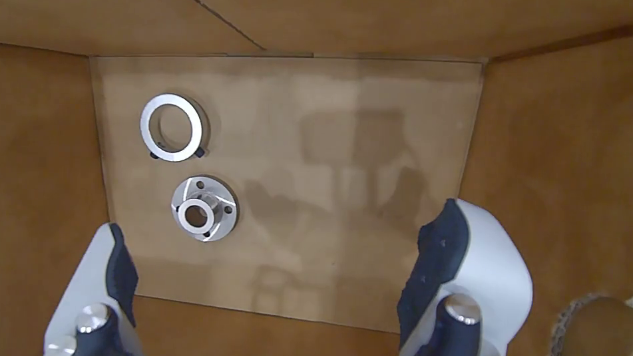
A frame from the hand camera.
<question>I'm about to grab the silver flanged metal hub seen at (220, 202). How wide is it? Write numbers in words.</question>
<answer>Six centimetres</answer>
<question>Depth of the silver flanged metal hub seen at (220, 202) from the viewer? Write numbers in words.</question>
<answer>Twenty-five centimetres</answer>
